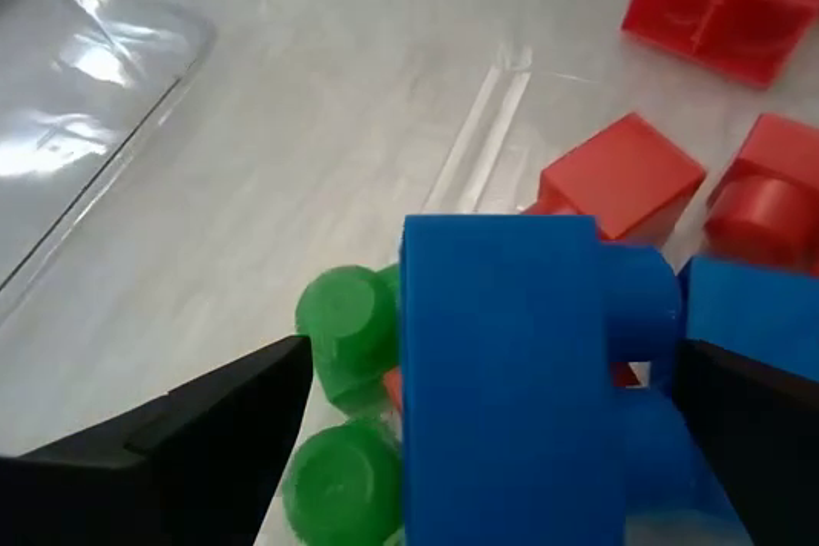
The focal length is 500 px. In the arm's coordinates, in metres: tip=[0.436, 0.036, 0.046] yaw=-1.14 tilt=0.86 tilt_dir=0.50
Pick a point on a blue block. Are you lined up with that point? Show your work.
Blue block: at (529, 362)
Going straight down, the gripper lands at: (479, 361)
Gap right in the image ≈ 0.009 m
Gap up in the image ≈ -0.007 m
Image right, in the arm's axes = (cos(yaw), sin(yaw)) = (cos(-1.14), sin(-1.14)) = (0.418, -0.909)
Image up, in the arm's axes = (-sin(yaw), cos(yaw)) = (0.909, 0.418)
Move = gap right * image right + gap up * image up = 0.009 * (0.418, -0.909) + (-0.007) * (0.909, 0.418) = (-0.003, -0.011) m
Goal = tip + move = (0.436, 0.036) + (-0.003, -0.011) = (0.433, 0.025) m
Distance to move = sqrt((-0.003)^2 + (-0.011)^2) = 0.011 m
Lined up (within 0.02 m)? 0.011 < 0.02, so yes
